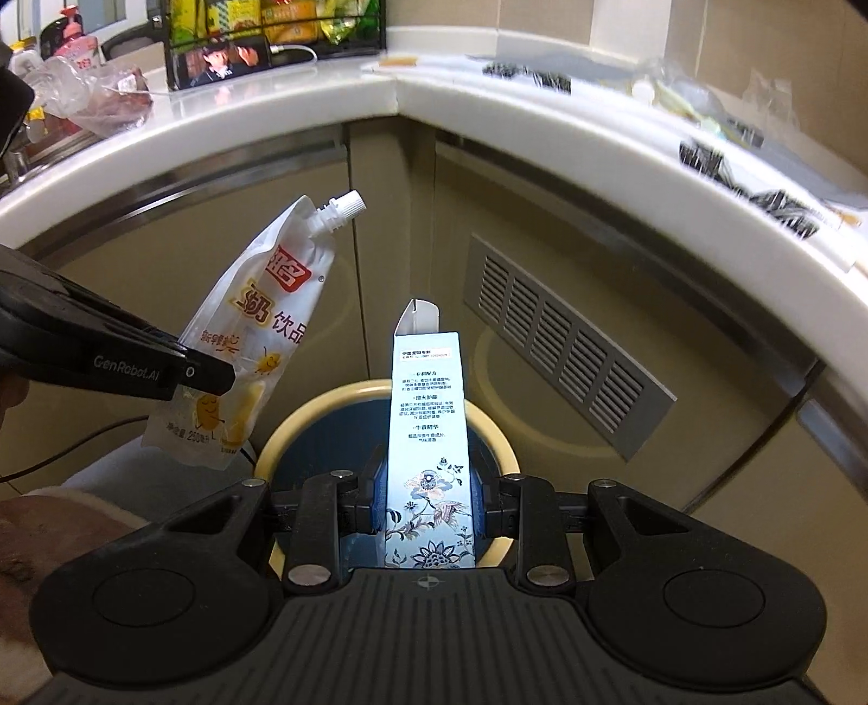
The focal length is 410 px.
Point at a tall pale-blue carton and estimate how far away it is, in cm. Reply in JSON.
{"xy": [429, 423], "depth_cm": 13.2}
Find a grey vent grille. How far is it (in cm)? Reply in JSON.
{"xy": [565, 337], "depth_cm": 31.0}
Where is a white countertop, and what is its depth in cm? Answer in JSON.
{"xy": [543, 109], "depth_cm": 21.0}
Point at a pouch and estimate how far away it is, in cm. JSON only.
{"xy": [255, 337], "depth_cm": 21.5}
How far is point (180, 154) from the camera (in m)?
0.252
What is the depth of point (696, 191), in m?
0.151
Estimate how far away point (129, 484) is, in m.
0.275
